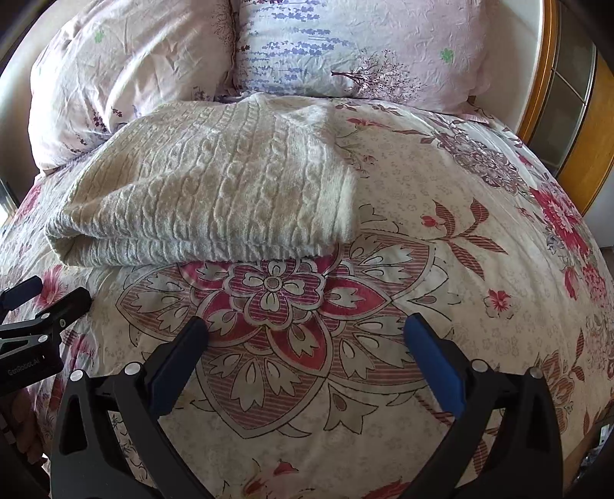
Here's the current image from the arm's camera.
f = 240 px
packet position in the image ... no packet in view
the point at <393, 265> observed depth ... 131 millimetres
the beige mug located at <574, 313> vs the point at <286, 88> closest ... not in this picture
camera range to the bedspread located at <479, 268> ... 125 millimetres
